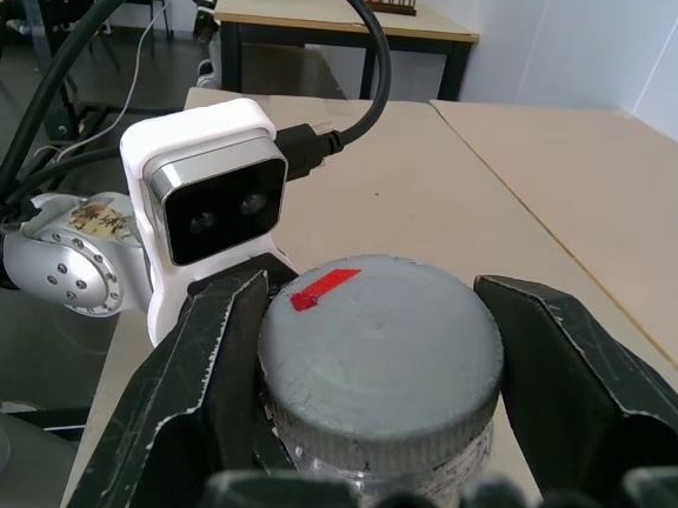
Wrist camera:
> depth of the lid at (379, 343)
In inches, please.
3.3
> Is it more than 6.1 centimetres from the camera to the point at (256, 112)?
Yes.
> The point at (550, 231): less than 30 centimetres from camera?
No.
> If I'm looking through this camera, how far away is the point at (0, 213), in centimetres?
22.8
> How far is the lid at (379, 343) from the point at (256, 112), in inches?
3.7
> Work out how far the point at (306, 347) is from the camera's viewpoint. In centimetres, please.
8.5
